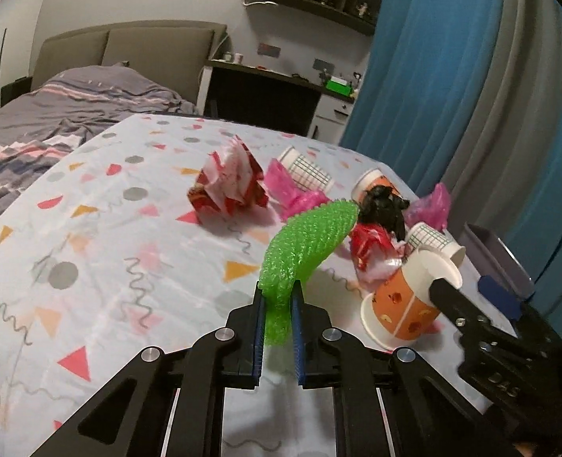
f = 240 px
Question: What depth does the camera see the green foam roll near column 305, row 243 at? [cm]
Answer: 12.8cm.

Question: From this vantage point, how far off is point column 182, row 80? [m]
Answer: 1.285m.

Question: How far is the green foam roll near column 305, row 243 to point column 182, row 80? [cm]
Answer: 166.2cm.

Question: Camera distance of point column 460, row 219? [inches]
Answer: 23.0in.

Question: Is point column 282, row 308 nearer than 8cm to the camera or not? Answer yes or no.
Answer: No.

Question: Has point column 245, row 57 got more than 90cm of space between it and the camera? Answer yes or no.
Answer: Yes.

